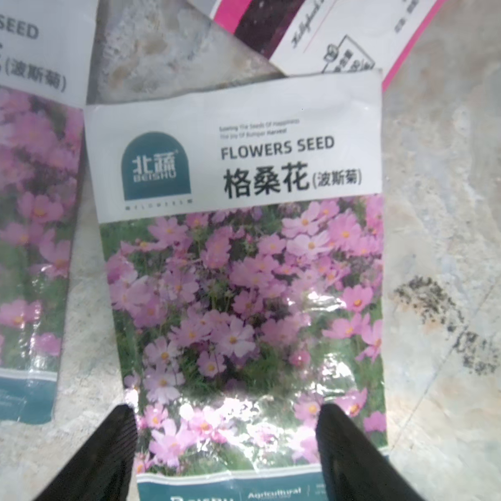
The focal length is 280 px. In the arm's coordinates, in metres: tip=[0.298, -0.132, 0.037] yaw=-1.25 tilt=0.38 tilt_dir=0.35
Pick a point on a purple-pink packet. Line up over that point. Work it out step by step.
Purple-pink packet: pixel (241, 281)
Where the gripper would land: (226, 368)
Error right in the image ≈ 0.006 m
Error up in the image ≈ 0.037 m
Image right, in the arm's axes = (cos(yaw), sin(yaw)) = (cos(-1.25), sin(-1.25)) = (0.315, -0.949)
Image up, in the arm's axes = (-sin(yaw), cos(yaw)) = (0.949, 0.315)
Move = error right · image right + error up · image up = 0.006 · (0.315, -0.949) + 0.037 · (0.949, 0.315) = (0.037, 0.006) m
New position = tip + move = (0.298, -0.132) + (0.037, 0.006) = (0.335, -0.126) m
Distance to move = √(0.037² + 0.006²) = 0.037 m
Lined up before moving (within 0.02 m)? 0.037 ≥ 0.02, so no
